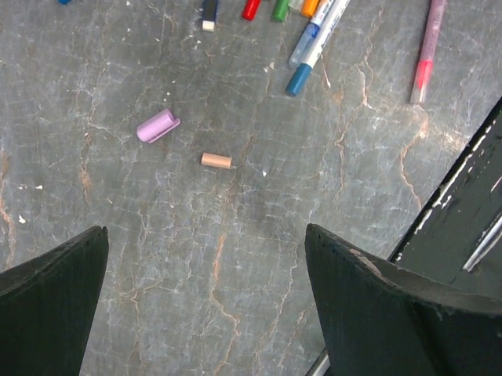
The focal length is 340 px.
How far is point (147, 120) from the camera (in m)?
0.352
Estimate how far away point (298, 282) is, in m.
0.375
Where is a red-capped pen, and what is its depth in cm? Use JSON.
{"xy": [249, 17], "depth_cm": 33.2}
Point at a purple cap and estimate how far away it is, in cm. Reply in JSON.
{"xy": [163, 121], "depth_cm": 34.2}
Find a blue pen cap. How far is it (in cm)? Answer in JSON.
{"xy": [295, 86], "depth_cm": 33.5}
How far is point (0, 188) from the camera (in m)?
0.396
